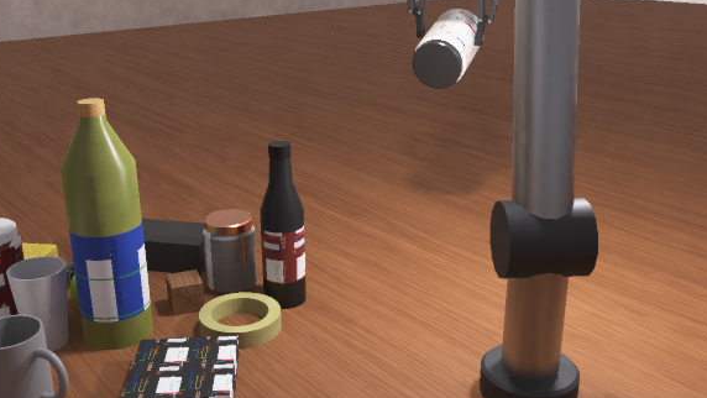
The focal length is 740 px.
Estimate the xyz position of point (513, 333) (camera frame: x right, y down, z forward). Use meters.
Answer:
(0.173, 0.145, 0.809)

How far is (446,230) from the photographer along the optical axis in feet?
4.26

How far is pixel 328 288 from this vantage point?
1.09 metres

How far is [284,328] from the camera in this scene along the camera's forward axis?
3.240 ft

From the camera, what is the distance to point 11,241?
92.6cm

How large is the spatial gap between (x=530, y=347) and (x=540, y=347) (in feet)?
0.03

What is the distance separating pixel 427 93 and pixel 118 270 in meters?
1.57

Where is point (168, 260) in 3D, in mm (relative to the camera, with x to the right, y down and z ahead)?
(-283, 94, 1134)

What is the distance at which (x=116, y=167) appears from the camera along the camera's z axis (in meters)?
0.87

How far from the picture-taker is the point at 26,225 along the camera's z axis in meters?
1.32

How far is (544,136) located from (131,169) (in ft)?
1.58

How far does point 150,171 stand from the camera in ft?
5.27

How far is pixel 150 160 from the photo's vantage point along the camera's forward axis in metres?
1.68

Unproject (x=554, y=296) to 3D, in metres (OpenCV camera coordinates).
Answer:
(0.209, 0.101, 0.780)

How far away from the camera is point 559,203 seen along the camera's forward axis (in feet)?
2.47
